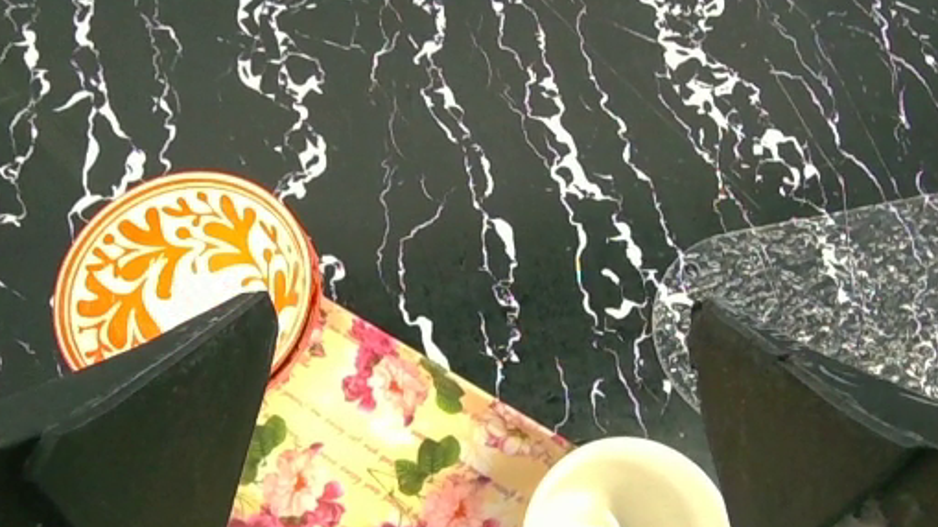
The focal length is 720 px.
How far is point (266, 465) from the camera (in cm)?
35.9
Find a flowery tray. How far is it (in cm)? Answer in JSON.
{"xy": [384, 461], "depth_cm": 36.3}
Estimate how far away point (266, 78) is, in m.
0.46
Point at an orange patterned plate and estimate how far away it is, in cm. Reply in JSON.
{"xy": [187, 240], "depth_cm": 36.7}
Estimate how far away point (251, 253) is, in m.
0.37
